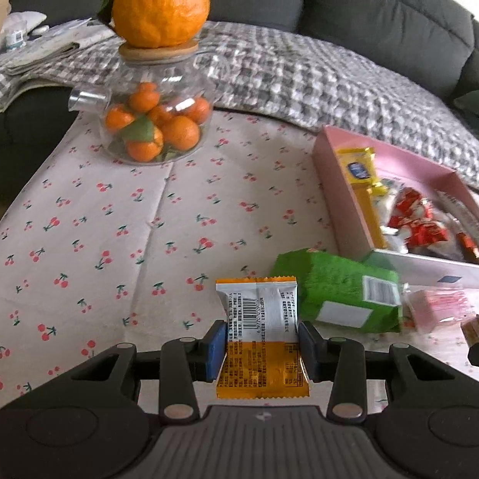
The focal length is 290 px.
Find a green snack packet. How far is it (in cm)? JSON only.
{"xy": [342, 292], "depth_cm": 19.0}
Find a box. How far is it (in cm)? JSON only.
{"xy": [415, 170], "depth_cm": 36.7}
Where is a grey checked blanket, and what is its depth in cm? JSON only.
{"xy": [306, 82], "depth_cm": 34.9}
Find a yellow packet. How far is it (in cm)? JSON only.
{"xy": [261, 366], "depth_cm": 13.3}
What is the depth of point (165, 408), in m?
0.061
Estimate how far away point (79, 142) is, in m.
0.276
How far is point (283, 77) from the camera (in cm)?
34.3
